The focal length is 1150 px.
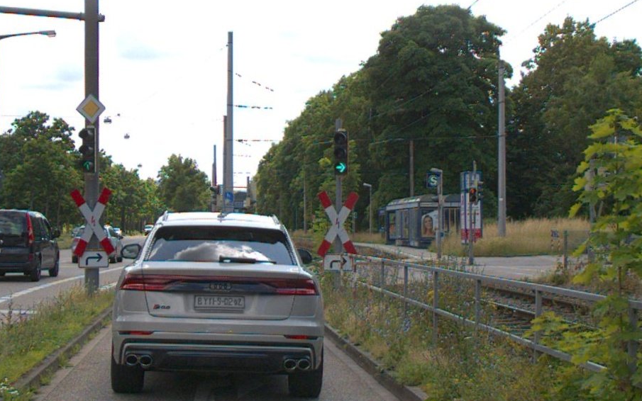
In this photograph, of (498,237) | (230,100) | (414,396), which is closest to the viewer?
(414,396)

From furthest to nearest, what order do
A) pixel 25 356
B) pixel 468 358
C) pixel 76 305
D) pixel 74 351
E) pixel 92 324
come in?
pixel 76 305, pixel 92 324, pixel 74 351, pixel 25 356, pixel 468 358

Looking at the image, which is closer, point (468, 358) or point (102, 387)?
point (468, 358)

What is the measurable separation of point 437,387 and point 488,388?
225 centimetres

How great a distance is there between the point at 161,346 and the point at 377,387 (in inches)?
105

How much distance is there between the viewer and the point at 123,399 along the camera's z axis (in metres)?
10.2

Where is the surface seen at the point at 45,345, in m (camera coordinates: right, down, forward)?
(-3.09, 1.55, 12.66)

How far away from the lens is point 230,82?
57334 millimetres

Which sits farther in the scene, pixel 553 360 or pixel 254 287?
pixel 254 287

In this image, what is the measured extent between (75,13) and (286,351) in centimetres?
1349

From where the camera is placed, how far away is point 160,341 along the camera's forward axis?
9.71 metres

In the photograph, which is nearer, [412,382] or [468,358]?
[468,358]

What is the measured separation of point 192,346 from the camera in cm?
974

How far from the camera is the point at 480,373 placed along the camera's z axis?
921cm

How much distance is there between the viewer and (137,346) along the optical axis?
31.9 ft

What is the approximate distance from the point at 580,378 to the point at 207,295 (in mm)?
3401

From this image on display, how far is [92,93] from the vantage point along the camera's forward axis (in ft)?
71.3

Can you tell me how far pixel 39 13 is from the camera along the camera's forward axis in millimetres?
21781

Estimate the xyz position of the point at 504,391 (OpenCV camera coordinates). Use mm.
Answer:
(1204, 1200, 7597)

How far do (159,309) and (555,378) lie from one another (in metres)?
3.41

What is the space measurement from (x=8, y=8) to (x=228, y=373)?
13.6 meters

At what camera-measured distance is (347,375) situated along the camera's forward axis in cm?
1246

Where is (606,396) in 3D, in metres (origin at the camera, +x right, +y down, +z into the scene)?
(1.96, 1.29, 8.00)
